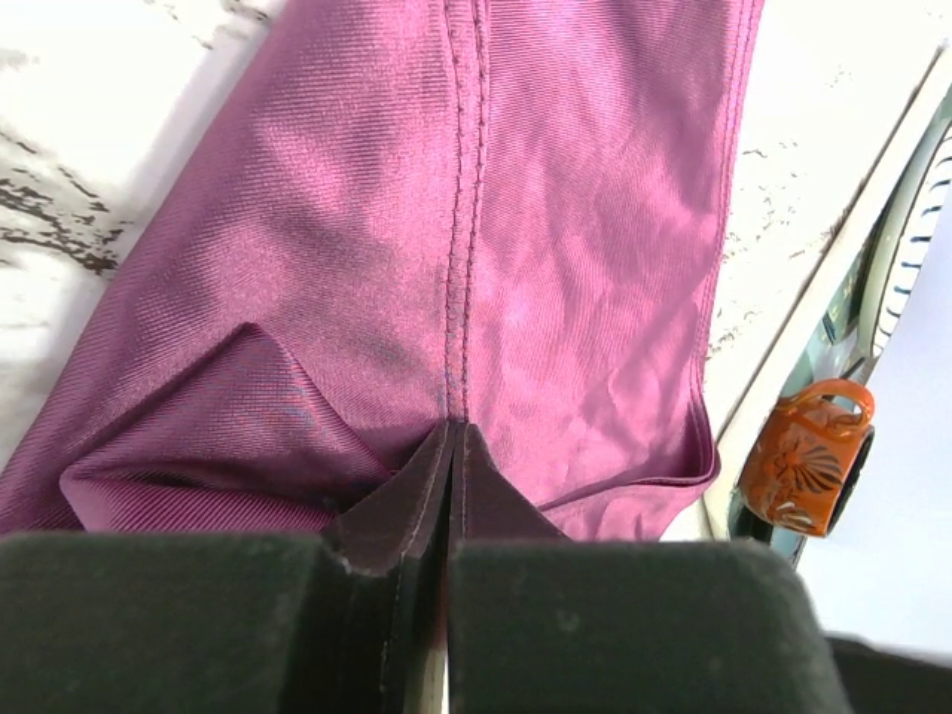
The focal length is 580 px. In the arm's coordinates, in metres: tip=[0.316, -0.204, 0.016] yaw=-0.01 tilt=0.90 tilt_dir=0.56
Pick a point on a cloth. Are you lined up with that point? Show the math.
Cloth: pixel (448, 208)
Spot straight below the gripper: (446, 433)
Gap right in the image ≈ 0.003 m
Gap up in the image ≈ 0.056 m
Image right, in the arm's axes = (cos(yaw), sin(yaw)) = (cos(-0.01), sin(-0.01)) = (1.000, -0.010)
Image up, in the arm's axes = (-sin(yaw), cos(yaw)) = (0.010, 1.000)
Move = gap right × image right + gap up × image up = 0.003 × (1.000, -0.010) + 0.056 × (0.010, 1.000) = (0.004, 0.056) m
Target = tip + move = (0.316, -0.204) + (0.004, 0.056) = (0.320, -0.148) m
Length of the move = √(0.004² + 0.056²) = 0.056 m
Lined up (within 0.02 m)? 0.056 ≥ 0.02, so no
